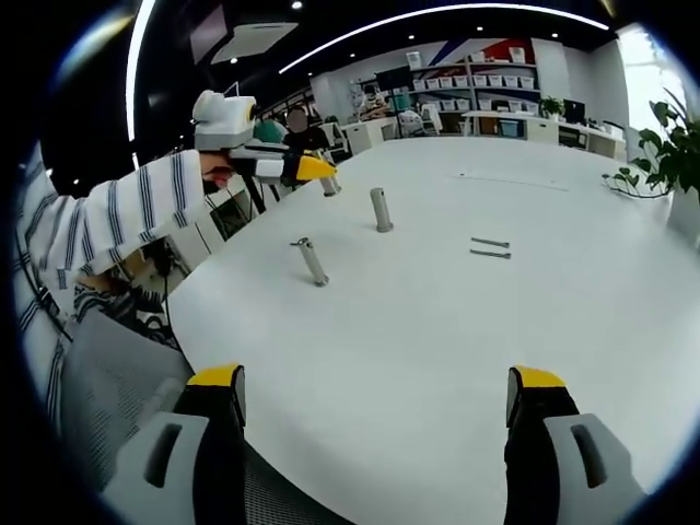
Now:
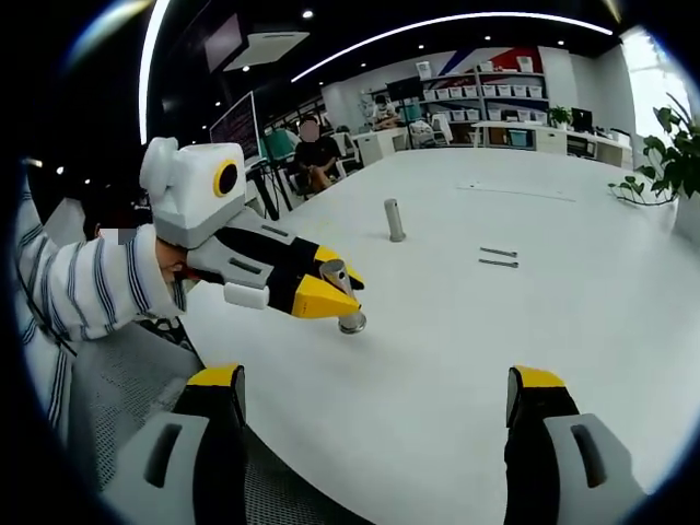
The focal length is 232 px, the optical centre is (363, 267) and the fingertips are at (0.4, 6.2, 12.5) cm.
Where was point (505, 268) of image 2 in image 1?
[497, 259]
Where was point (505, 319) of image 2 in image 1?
[498, 313]
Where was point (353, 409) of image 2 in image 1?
[345, 407]
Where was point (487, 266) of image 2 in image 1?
[478, 257]
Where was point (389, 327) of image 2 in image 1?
[379, 321]
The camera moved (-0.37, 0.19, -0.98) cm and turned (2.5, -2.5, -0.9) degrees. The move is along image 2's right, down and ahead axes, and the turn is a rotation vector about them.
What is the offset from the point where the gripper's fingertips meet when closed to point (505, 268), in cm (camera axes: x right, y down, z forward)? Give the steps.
In image 1: (497, 259)
Lens distortion: too large to triangulate
Depth by eye ≈ 24.4 cm
Right of the camera ≈ 17.2 cm
Down from the camera ≈ 0.1 cm
Offset = (right, down, depth) - fingertips = (17.2, 0.1, 24.4) - (0.4, 6.2, 12.5) = (16.8, -6.1, 11.9) cm
Would closing now pinch that exact spot? no
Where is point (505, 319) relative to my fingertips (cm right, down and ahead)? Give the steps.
In image 1: (498, 313)
Lens distortion: too large to triangulate
Depth by eye ≈ 19.0 cm
Right of the camera ≈ 13.7 cm
Down from the camera ≈ 5.0 cm
Offset = (right, down, depth) - fingertips = (13.7, 5.0, 19.0) - (0.4, 6.2, 12.5) = (13.3, -1.2, 6.5) cm
Would closing now pinch that exact spot? no
